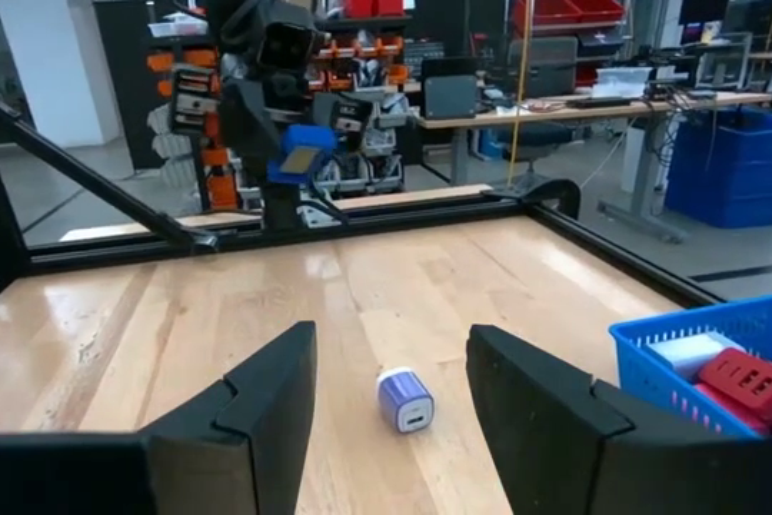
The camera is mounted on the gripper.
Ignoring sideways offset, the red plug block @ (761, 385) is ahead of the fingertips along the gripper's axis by 121 millimetres.
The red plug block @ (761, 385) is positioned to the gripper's right.
